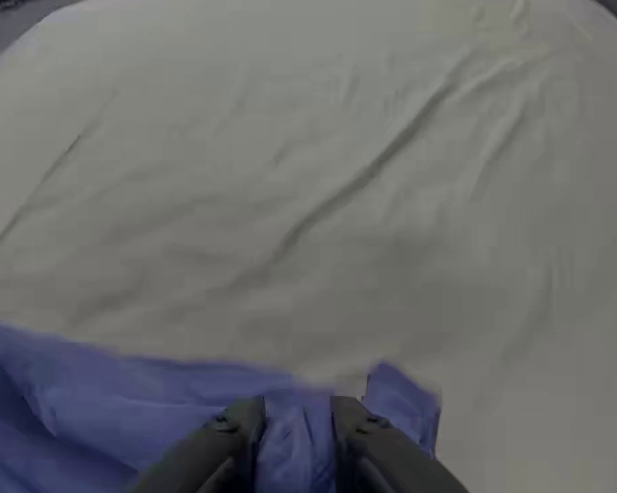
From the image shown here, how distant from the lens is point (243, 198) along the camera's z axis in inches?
15.77

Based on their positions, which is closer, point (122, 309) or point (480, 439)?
point (480, 439)

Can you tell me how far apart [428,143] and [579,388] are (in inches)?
12.11

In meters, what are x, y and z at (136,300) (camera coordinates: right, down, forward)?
(-0.163, 0.052, 0.337)

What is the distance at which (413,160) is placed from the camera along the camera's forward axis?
1.353 feet

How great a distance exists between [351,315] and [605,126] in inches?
19.00

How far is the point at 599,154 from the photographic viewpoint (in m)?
0.403

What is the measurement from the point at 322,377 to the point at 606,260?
30.9cm

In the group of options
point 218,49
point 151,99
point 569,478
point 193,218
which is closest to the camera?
point 569,478

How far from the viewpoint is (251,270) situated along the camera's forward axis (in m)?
0.346

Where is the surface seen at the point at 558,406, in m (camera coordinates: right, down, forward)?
(0.202, 0.127, 0.248)

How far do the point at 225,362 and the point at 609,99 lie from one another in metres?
0.683

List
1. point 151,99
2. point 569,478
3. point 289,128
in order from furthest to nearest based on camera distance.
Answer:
point 151,99, point 289,128, point 569,478

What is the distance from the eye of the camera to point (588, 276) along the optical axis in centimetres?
30.8

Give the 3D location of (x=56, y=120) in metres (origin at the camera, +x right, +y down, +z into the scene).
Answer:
(-0.451, -0.229, 0.565)

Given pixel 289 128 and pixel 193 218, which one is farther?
pixel 289 128

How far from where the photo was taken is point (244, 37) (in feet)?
2.135

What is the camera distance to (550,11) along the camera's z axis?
2.293 feet

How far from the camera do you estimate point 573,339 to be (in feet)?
0.910

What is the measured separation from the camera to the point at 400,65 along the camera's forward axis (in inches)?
21.20

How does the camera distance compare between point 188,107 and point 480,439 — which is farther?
point 188,107

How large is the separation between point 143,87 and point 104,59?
23.3 centimetres
